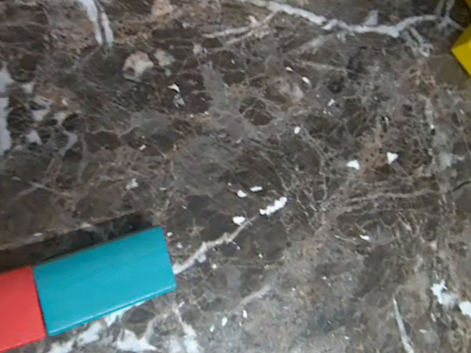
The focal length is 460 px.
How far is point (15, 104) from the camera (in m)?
0.219
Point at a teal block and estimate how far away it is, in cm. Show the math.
Pixel: (100, 281)
Opposite edges: (39, 302), (169, 257)
Size in pixels = sqrt((169 - 39)**2 + (302 - 257)**2) = 138 px
Actual size ~ 5.9 cm
Depth = focal length * actual size / size in pixels = 460 * 5.9 / 138 = 19.7 cm
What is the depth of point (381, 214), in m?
0.272
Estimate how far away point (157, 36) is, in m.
0.245
